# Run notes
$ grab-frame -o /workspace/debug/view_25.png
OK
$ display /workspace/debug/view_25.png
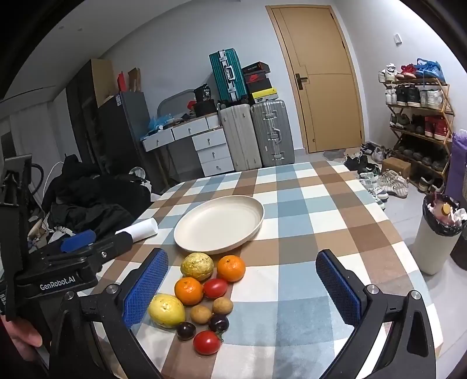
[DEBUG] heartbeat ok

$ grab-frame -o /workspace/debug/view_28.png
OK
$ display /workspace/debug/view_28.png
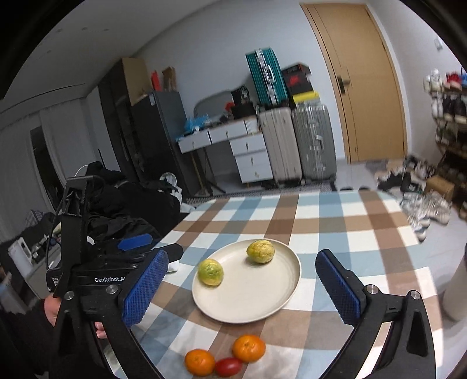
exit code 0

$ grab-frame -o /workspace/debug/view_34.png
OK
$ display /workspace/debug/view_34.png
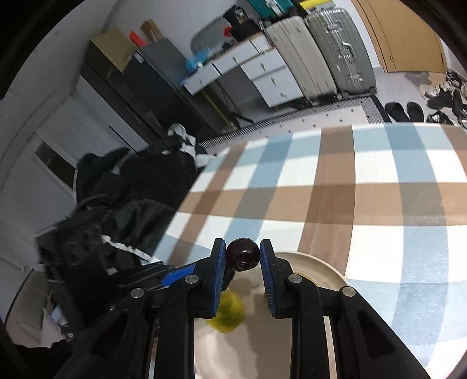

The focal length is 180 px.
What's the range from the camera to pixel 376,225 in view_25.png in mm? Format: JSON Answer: {"estimate_mm": 259}
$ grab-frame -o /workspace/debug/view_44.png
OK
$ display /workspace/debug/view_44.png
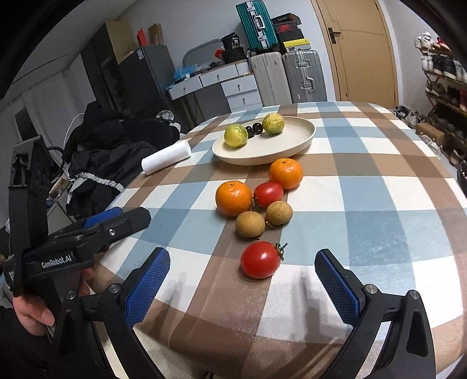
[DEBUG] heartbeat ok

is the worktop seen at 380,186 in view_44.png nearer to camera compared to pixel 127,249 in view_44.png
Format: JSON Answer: {"estimate": true}
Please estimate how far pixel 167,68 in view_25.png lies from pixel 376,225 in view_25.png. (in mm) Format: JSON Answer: {"estimate_mm": 2733}
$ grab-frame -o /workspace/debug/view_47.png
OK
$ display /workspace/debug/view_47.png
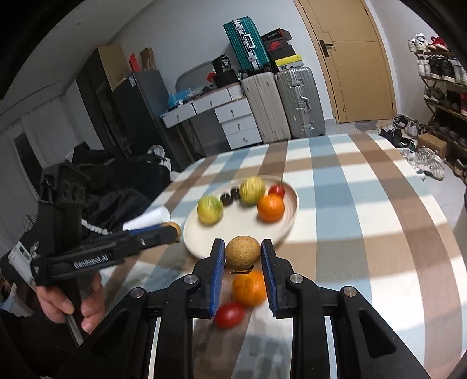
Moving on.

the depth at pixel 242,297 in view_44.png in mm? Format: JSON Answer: {"estimate_mm": 131}
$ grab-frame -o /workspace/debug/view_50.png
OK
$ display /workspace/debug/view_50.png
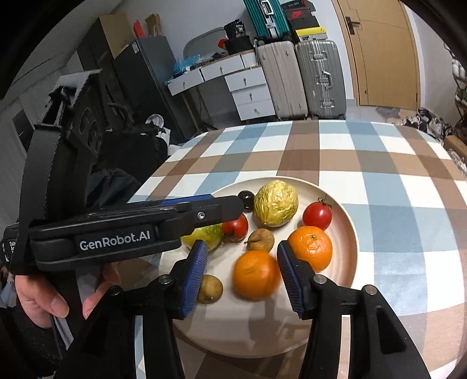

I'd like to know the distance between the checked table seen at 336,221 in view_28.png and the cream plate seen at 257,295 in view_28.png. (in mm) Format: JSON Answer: {"estimate_mm": 258}
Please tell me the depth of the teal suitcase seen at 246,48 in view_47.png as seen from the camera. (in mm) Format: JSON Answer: {"estimate_mm": 1201}
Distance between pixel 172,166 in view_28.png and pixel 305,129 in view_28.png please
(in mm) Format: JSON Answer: {"estimate_mm": 1586}
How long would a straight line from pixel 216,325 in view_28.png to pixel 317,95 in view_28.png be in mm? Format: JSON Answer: {"estimate_mm": 1865}
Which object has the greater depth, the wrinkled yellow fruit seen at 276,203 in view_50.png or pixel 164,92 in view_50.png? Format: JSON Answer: {"estimate": "pixel 164,92 in view_50.png"}
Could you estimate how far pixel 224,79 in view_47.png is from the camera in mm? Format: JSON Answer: {"estimate_mm": 1468}
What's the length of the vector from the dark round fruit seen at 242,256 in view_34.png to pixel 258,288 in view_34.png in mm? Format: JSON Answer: {"estimate_mm": 101}
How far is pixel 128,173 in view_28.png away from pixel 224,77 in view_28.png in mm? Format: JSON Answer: {"estimate_mm": 2067}
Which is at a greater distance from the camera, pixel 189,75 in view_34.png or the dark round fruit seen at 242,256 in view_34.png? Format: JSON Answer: {"estimate": "pixel 189,75 in view_34.png"}
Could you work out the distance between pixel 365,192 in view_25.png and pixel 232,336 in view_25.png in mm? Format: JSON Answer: {"estimate_mm": 410}
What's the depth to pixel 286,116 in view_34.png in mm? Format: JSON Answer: {"estimate_mm": 1448}
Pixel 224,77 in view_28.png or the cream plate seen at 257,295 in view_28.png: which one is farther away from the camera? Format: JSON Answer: {"estimate": "pixel 224,77 in view_28.png"}
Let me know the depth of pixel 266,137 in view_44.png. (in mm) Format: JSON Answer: {"estimate_mm": 355}
